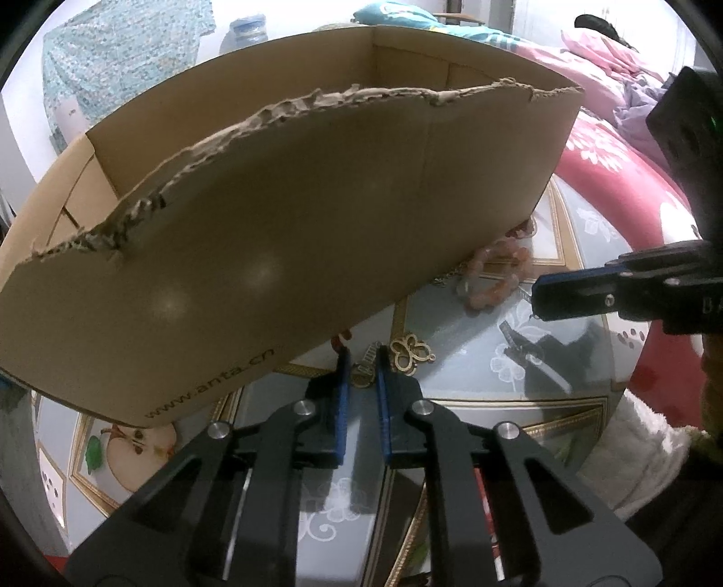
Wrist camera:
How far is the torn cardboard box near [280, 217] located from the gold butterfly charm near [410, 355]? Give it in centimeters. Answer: 9.4 cm
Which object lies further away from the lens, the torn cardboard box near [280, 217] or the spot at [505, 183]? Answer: the spot at [505, 183]
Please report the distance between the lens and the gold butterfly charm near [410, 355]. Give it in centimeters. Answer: 13.0 cm
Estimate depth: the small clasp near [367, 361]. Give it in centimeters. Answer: 13.1 cm
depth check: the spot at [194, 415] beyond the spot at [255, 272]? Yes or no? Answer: yes
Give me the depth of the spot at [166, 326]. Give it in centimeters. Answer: 6.4 cm
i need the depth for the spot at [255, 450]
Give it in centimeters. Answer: 6.3 cm
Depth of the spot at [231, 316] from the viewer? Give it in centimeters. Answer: 7.9 cm
